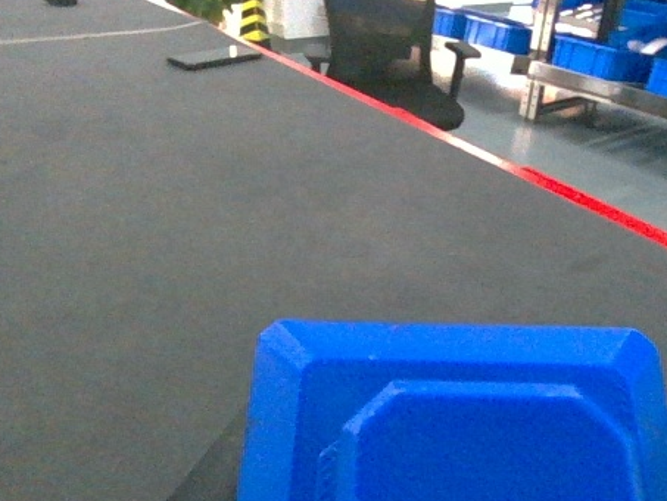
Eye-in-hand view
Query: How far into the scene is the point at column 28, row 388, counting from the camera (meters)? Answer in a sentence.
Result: The point at column 28, row 388 lies at roughly 0.404 m from the camera.
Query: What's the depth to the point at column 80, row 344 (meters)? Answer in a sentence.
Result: The range from the camera to the point at column 80, row 344 is 0.443 m.
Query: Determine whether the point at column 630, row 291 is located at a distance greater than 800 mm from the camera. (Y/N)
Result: N
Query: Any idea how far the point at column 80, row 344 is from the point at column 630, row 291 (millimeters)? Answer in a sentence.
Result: The distance separating the point at column 80, row 344 and the point at column 630, row 291 is roughly 452 mm.
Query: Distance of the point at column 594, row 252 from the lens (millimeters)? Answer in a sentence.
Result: Relative to the camera, the point at column 594, row 252 sits at a depth of 564 mm.
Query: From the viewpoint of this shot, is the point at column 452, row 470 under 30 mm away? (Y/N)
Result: N
